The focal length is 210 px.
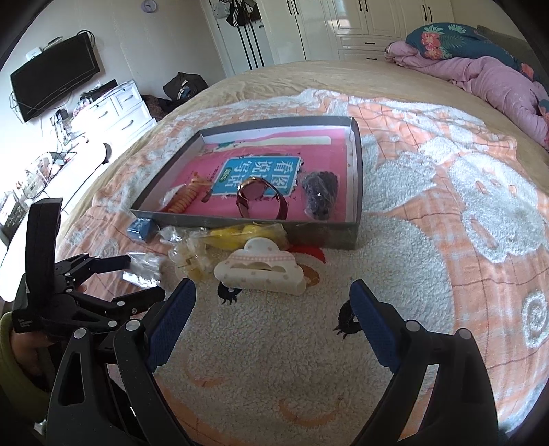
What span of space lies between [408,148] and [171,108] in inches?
72.81

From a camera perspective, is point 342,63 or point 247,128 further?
point 342,63

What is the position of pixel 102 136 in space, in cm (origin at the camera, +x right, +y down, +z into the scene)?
(-117.9, -62.0, 100.8)

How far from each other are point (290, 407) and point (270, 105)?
23.86 inches

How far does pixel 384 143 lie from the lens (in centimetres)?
28.0

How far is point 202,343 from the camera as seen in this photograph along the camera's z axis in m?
0.153

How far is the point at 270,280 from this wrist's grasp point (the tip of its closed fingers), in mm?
33

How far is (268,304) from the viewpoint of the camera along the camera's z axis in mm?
170

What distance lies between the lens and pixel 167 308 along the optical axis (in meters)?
0.080

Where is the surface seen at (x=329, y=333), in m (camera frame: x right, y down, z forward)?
(0.044, 0.082, 0.142)

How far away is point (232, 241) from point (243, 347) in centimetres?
9.3

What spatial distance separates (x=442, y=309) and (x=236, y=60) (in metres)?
3.680

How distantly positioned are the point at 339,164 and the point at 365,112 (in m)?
0.165

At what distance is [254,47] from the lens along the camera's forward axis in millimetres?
2317

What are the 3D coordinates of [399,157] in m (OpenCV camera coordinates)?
(0.180, -0.097, 0.249)

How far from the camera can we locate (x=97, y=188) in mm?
464

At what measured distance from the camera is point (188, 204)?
0.936 ft

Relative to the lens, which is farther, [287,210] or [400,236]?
[287,210]

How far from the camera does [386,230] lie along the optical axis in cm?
18.8

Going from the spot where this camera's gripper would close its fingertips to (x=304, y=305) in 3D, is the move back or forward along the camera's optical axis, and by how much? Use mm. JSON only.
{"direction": "forward", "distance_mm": 34}

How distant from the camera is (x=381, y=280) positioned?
15.8 cm

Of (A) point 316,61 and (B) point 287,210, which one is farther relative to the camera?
(A) point 316,61

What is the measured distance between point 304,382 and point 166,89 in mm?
2585

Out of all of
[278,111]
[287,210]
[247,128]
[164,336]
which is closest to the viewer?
[164,336]

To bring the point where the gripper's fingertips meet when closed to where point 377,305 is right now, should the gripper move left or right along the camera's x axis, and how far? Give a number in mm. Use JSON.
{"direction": "right", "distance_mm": 46}

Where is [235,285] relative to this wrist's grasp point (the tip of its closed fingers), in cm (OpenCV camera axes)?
(-3.3, 1.5, 4.7)

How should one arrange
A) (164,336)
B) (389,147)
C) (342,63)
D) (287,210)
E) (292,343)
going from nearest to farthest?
(164,336) < (292,343) < (287,210) < (389,147) < (342,63)
